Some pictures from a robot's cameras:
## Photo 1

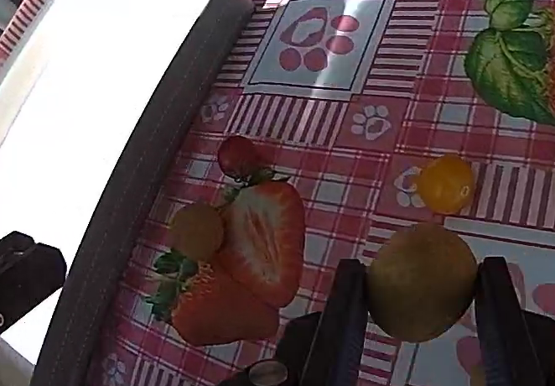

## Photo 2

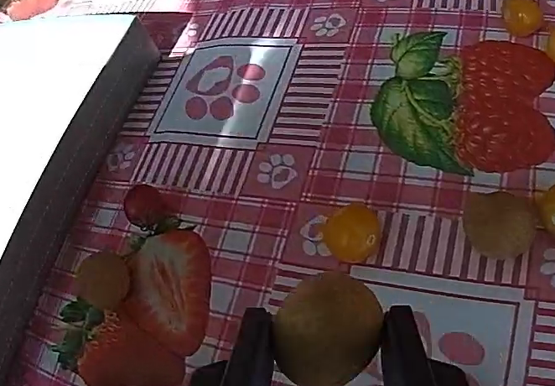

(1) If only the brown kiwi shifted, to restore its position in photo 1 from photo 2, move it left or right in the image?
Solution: right
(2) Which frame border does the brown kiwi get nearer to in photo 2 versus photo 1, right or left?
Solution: left
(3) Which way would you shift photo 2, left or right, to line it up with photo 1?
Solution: right
